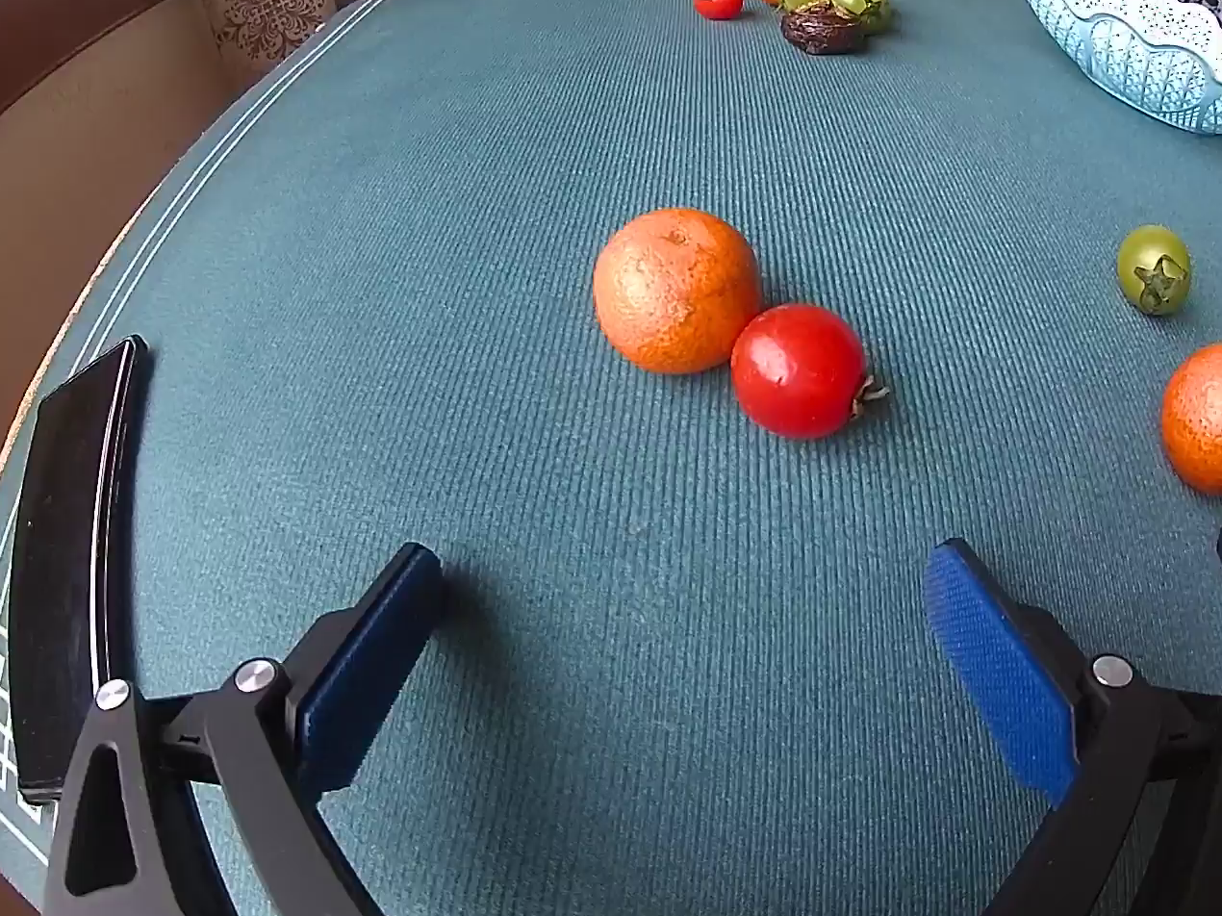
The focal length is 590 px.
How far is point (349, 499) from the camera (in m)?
0.123
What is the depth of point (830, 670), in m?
0.099
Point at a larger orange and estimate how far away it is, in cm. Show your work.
Position in the image: (676, 280)
Endpoints: (594, 290), (759, 290)
Size in pixels = 759 - 594 = 165 px
Real size ≈ 3.6 cm
Distance from the camera = focal length × real size / size in pixels = 590 × 3.6 / 165 = 12.9 cm
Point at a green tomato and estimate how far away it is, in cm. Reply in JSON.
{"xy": [1153, 258], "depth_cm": 13.3}
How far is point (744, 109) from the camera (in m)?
0.219
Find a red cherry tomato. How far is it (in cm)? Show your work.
Position in the image: (800, 371)
Endpoints: (799, 304), (799, 437)
Size in pixels = 437 - 304 = 133 px
Real size ≈ 2.8 cm
Distance from the camera = focal length × real size / size in pixels = 590 × 2.8 / 133 = 12.4 cm
